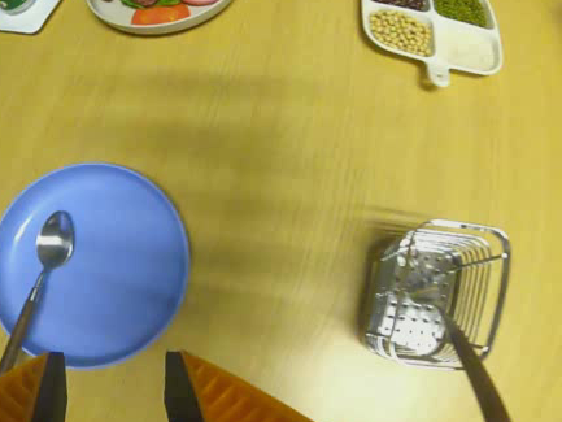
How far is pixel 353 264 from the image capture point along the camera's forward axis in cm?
36.5

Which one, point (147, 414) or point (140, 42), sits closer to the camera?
point (147, 414)

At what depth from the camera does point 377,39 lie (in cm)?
41.2

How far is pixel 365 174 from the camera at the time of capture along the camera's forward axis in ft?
1.263

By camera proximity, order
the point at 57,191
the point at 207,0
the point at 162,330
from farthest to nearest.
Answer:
the point at 207,0 → the point at 57,191 → the point at 162,330

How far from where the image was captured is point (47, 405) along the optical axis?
0.304 feet

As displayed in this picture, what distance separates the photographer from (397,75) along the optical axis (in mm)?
410

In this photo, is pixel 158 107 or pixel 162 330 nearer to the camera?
pixel 162 330

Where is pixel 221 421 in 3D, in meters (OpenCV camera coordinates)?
(-0.011, 0.064, 0.100)

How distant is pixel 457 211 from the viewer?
368mm

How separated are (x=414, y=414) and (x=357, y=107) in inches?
12.71

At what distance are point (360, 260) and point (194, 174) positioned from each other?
0.179 metres

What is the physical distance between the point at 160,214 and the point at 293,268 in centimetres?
13.3

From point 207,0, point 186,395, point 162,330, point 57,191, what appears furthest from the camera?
point 207,0

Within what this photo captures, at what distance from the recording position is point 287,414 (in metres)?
0.106

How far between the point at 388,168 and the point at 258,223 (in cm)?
13.3

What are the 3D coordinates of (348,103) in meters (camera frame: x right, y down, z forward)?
(0.072, -0.117, 0.407)

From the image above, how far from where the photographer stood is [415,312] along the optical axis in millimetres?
338

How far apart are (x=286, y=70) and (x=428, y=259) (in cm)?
25.1

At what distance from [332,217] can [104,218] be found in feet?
0.708

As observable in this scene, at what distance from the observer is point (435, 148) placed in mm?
386

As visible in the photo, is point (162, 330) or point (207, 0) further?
point (207, 0)

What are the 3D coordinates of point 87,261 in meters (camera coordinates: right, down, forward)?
(-0.182, 0.058, 0.375)
